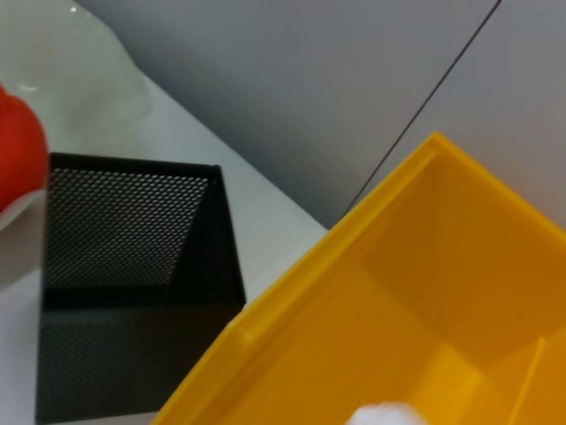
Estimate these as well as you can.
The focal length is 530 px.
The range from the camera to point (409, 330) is 372 mm.
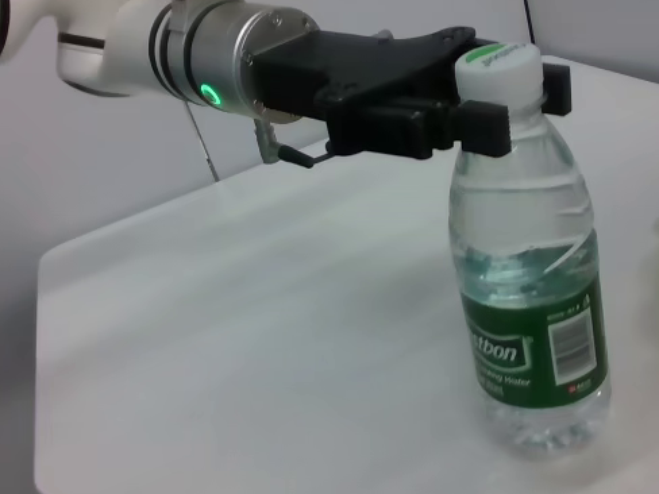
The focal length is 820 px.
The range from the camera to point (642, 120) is 707 mm.
